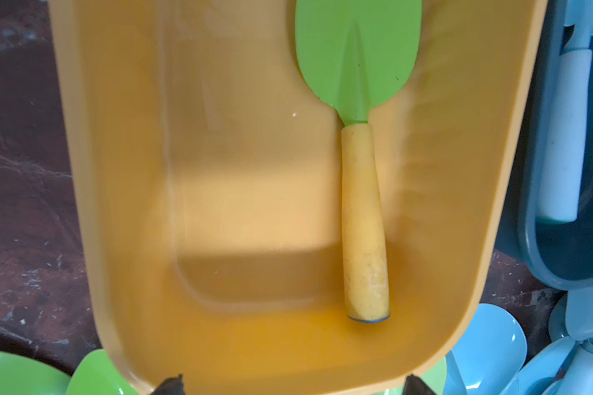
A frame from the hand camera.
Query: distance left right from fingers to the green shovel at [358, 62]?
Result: From here, 1.4in right.
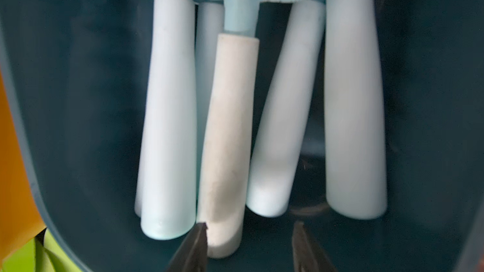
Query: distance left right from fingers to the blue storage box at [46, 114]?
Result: From here, 3.6in left.
